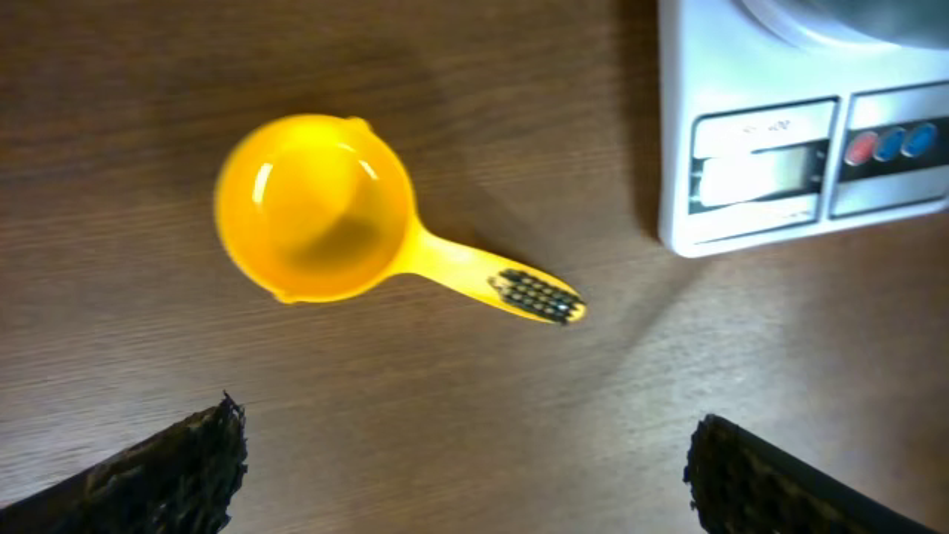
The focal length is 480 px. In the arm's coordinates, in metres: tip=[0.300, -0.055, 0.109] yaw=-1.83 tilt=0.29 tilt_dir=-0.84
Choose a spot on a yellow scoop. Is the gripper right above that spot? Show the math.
Yellow scoop: pixel (321, 230)
Going straight down, the gripper lands at: (428, 285)
Gap right in the picture ≈ -0.044 m
Gap up in the picture ≈ 0.026 m
Picture right, in the arm's axes = (cos(yaw), sin(yaw)) = (cos(-1.83), sin(-1.83)) = (-0.256, -0.967)
Picture up, in the arm's axes = (-sin(yaw), cos(yaw)) = (0.967, -0.256)
Move = gap right · picture right + gap up · picture up = -0.044 · (-0.256, -0.967) + 0.026 · (0.967, -0.256) = (0.036, 0.036) m
Goal = tip + move = (0.300, -0.055) + (0.036, 0.036) = (0.336, -0.019) m
Distance to move = √(0.036² + 0.036²) = 0.051 m
Lined up (within 0.02 m)? 0.051 ≥ 0.02, so no
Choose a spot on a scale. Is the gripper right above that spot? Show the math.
Scale: pixel (805, 104)
Going straight down, the gripper lands at: (428, 285)
Gap right in the picture ≈ 0.157 m
Gap up in the picture ≈ 0.080 m
Picture right, in the arm's axes = (cos(yaw), sin(yaw)) = (cos(-1.83), sin(-1.83)) = (-0.256, -0.967)
Picture up, in the arm's axes = (-sin(yaw), cos(yaw)) = (0.967, -0.256)
Move = gap right · picture right + gap up · picture up = 0.157 · (-0.256, -0.967) + 0.080 · (0.967, -0.256) = (0.037, -0.172) m
Goal = tip + move = (0.300, -0.055) + (0.037, -0.172) = (0.337, -0.227) m
Distance to move = √(0.037² + (-0.172)²) = 0.176 m
Lined up (within 0.02 m)? 0.176 ≥ 0.02, so no
